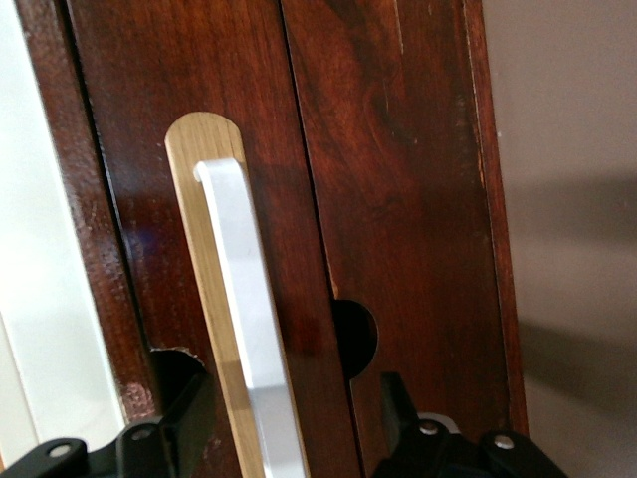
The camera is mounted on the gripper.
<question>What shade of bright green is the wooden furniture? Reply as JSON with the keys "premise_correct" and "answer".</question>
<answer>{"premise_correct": false, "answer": "The wooden furniture is not green; it is dark reddish brown."}</answer>
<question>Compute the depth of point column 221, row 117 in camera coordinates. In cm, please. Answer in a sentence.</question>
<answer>Relative to the camera, point column 221, row 117 sits at a depth of 15.1 cm.</answer>
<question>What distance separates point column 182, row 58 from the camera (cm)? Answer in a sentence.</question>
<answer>The camera is separated from point column 182, row 58 by 14.7 cm.</answer>
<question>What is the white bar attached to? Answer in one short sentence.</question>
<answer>The white bar is on a light wooden strip with a rounded top.</answer>
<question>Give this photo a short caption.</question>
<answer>Pale handle against dark wooden panels</answer>
